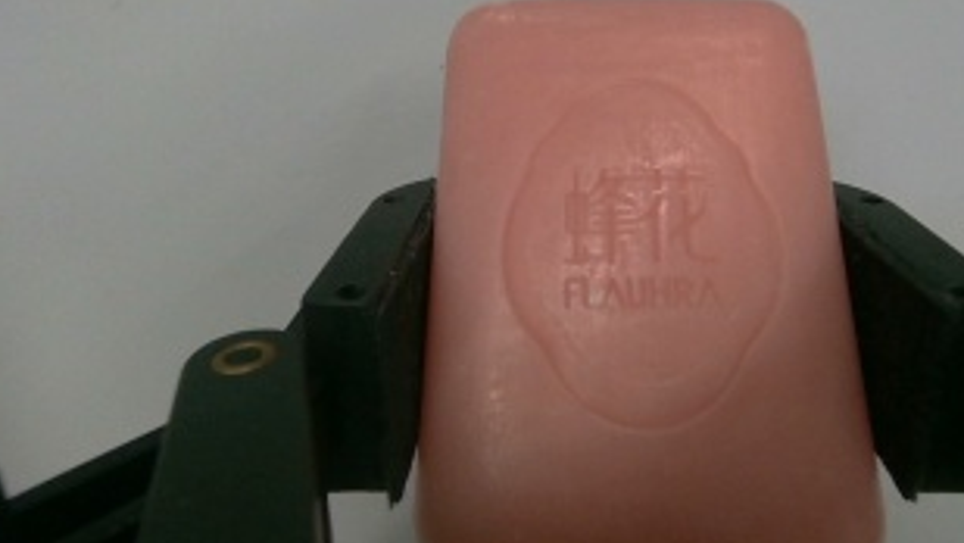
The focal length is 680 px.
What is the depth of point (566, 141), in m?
0.075
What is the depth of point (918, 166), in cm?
14.2
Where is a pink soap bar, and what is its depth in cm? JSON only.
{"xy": [647, 425], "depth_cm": 6.6}
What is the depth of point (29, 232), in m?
0.137
